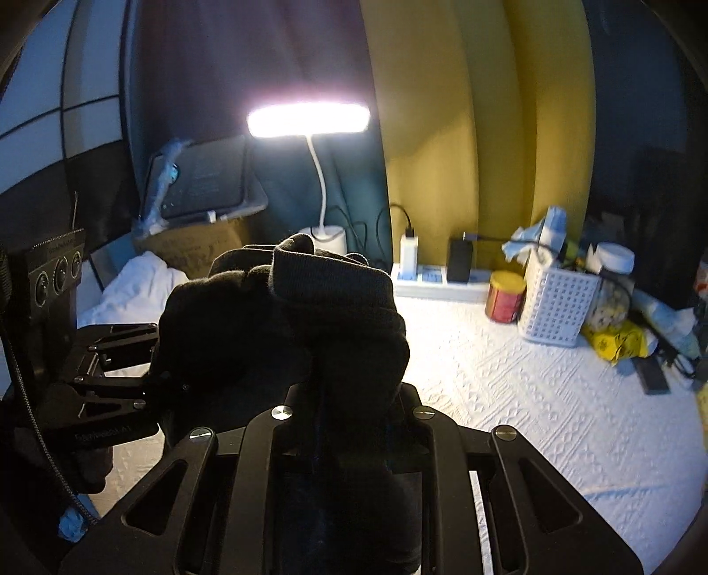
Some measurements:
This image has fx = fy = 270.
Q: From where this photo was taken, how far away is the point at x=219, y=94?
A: Approximately 416mm.
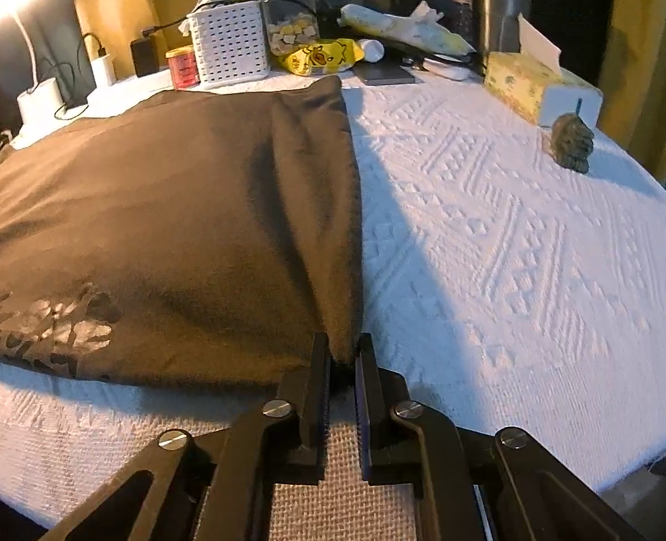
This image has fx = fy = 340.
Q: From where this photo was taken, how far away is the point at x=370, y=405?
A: Approximately 82mm.
